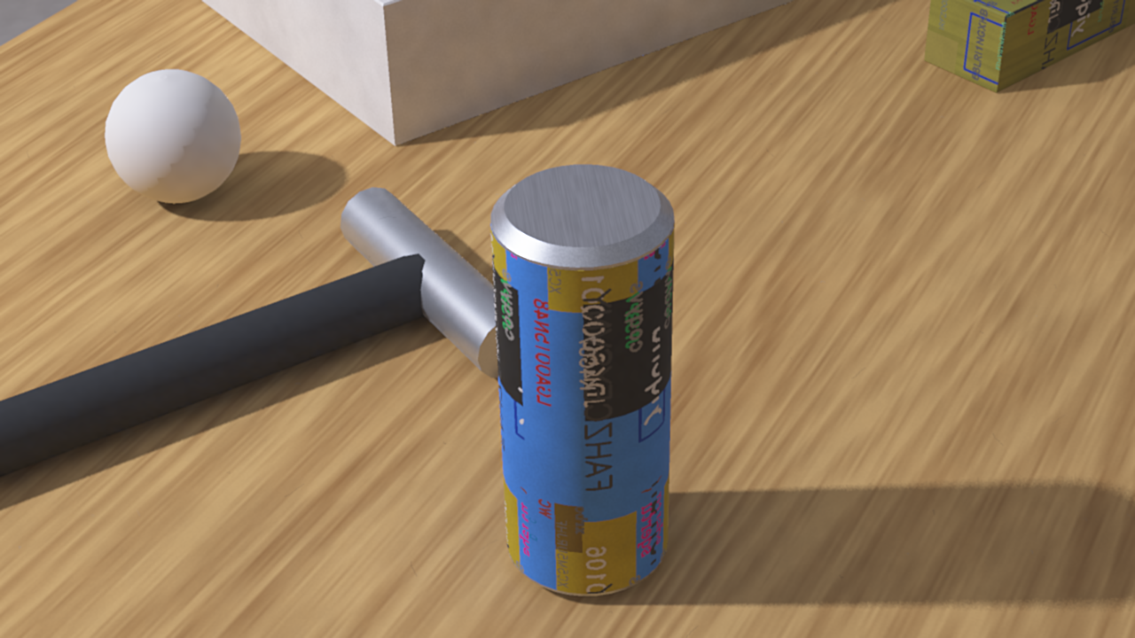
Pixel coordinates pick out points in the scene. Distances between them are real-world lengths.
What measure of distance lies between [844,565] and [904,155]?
0.27 metres

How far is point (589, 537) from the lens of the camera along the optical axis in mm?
548

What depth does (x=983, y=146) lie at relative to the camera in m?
0.80

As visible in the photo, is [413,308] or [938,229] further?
[938,229]

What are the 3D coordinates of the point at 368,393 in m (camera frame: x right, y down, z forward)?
(-0.074, 0.028, 0.656)

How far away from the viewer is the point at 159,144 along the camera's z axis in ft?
2.40

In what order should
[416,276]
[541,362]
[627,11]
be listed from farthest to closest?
[627,11] → [416,276] → [541,362]

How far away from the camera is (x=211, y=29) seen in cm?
90.4

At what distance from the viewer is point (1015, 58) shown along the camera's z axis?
2.726 ft

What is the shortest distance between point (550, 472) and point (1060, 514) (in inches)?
7.18

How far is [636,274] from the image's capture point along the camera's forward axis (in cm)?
49.6

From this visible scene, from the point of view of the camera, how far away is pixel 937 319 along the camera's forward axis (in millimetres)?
688

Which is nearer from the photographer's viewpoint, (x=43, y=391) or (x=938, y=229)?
(x=43, y=391)

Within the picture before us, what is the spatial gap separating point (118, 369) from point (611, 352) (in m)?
0.21

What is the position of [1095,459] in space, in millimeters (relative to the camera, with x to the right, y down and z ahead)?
(184, 49, 619)

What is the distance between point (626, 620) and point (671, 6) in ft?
1.30

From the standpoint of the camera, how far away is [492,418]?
2.109ft

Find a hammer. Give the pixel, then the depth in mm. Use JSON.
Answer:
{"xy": [268, 338], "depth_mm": 650}
